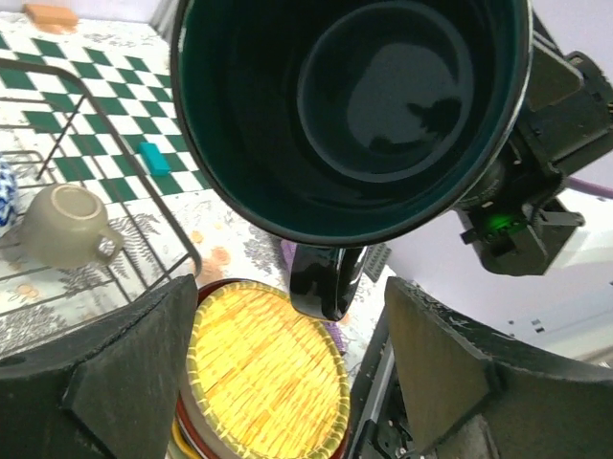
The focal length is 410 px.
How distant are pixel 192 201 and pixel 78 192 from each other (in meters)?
0.215

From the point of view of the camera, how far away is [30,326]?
0.331 meters

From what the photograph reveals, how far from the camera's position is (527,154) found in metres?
0.278

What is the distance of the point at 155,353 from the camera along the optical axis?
0.101m

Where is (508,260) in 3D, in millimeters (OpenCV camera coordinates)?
(152, 24, 314)

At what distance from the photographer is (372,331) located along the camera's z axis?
25.17 inches

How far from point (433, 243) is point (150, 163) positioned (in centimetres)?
54.2

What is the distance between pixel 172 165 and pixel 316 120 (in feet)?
1.560

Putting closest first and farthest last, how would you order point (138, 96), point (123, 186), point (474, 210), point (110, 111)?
point (474, 210) → point (123, 186) → point (110, 111) → point (138, 96)

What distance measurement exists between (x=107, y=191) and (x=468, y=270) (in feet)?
2.141

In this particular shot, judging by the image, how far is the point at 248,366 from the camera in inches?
14.55

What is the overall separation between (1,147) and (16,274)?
159mm

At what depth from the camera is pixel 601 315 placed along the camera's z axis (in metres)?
0.435

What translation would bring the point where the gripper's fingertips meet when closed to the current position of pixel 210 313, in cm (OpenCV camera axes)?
(-8.0, 5.5, 21.7)

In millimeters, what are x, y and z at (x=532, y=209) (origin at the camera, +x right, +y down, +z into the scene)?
(163, -14, 301)

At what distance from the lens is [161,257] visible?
1.530ft

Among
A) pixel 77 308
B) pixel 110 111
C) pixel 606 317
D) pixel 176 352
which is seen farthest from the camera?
pixel 110 111

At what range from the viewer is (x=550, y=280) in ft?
2.495

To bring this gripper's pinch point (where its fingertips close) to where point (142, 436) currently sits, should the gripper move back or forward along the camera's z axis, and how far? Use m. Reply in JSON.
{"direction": "back", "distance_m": 0.057}

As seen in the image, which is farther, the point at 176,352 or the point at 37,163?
the point at 37,163

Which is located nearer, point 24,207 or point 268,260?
point 24,207

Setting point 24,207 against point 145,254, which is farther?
point 145,254

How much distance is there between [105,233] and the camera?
353 millimetres

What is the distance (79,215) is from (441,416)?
1.096 feet

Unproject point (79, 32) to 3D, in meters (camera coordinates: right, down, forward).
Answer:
(-0.363, -0.316, 0.644)

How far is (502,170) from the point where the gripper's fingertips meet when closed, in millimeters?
210

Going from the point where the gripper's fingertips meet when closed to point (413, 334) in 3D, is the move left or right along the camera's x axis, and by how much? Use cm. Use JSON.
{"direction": "right", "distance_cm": 3.5}
